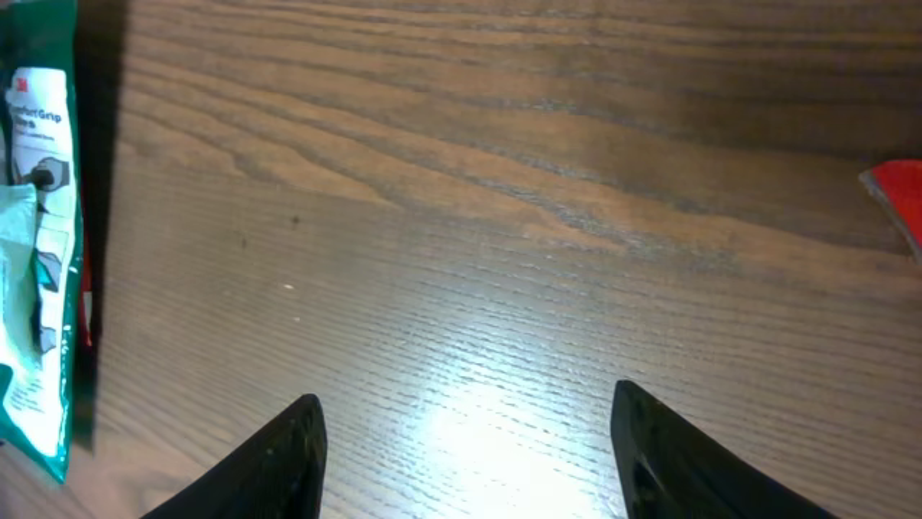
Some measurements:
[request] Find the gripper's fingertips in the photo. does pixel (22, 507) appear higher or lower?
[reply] lower
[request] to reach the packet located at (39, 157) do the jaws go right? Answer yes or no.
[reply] no
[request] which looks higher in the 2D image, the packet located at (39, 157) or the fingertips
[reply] the packet located at (39, 157)
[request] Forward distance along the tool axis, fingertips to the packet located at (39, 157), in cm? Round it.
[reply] 21 centimeters
